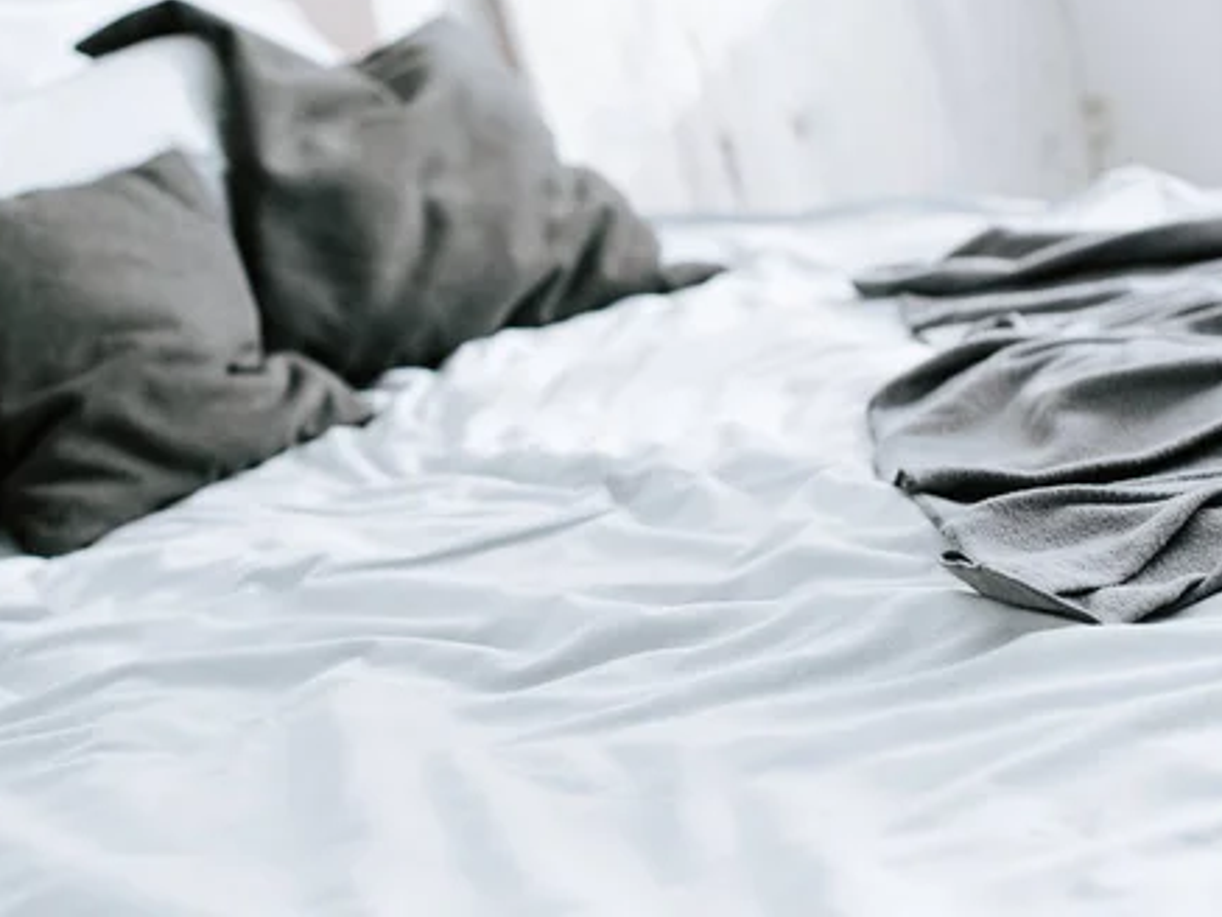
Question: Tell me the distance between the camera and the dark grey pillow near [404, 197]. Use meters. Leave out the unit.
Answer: 2.46

